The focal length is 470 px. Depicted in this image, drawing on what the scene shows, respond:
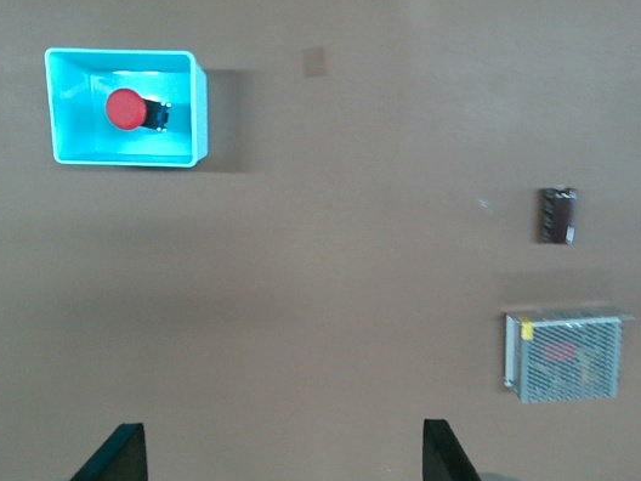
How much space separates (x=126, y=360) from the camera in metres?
0.582

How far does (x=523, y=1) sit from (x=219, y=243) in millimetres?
421

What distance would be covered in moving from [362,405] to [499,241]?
0.262 metres

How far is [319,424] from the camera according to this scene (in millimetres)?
595

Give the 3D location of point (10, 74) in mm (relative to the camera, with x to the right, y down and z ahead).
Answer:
(-343, -183, 518)

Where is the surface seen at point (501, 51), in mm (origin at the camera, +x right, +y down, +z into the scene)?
(194, -201, 506)

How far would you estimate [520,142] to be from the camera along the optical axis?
0.524 meters

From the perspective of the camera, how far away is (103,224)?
1.802 ft

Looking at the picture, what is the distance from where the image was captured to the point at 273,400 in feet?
1.934

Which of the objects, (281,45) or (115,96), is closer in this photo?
(115,96)

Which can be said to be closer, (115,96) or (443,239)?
(115,96)

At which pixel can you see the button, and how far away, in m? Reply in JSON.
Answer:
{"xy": [125, 108], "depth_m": 0.449}

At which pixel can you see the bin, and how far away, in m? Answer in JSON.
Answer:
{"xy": [200, 117], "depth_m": 0.487}

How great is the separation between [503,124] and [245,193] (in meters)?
0.297

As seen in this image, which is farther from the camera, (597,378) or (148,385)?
(148,385)

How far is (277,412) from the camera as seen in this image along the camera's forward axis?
1.944 feet

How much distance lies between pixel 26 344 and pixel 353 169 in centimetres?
46.1

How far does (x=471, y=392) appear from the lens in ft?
1.913

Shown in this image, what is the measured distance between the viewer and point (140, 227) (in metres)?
0.550
